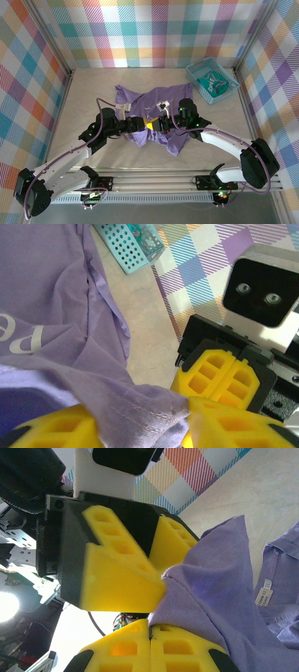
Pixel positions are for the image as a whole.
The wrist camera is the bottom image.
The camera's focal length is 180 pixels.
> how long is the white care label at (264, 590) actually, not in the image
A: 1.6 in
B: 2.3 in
A: 1.6 in
